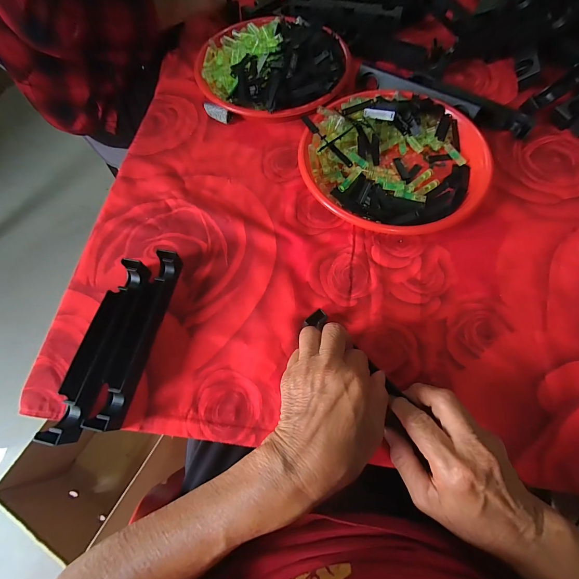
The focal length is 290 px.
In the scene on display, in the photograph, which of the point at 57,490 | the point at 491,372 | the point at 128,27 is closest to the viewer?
the point at 491,372

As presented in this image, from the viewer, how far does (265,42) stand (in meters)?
0.47

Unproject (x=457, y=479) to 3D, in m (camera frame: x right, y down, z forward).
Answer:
(0.124, 0.141, 0.216)

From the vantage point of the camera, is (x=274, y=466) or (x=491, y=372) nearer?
(x=274, y=466)

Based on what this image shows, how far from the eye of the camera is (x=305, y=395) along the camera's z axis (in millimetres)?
234

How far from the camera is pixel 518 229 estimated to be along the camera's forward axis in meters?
0.38

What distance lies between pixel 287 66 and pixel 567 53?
0.45m

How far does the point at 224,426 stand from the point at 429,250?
0.32 metres

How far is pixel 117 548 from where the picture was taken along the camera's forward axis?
0.692 feet

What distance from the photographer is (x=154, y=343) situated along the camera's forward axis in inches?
13.14

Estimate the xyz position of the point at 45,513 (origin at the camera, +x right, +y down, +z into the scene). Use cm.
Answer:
(-52.5, 48.1, 62.6)

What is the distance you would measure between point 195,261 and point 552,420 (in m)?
0.43

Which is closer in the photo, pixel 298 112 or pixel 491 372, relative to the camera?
pixel 491 372

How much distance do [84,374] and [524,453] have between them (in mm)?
437

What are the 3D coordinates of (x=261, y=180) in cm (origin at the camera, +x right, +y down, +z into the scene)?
(-4.1, -15.9, 42.4)

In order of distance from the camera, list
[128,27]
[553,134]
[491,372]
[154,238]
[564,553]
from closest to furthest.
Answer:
[564,553]
[491,372]
[154,238]
[553,134]
[128,27]

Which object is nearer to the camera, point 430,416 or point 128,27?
point 430,416

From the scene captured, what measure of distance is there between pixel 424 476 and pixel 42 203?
139.9cm

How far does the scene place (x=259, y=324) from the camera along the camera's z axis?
33.8cm

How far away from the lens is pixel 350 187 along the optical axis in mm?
403

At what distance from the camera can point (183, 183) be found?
1.385 ft

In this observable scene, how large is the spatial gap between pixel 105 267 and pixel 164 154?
199mm

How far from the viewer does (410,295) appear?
13.68 inches
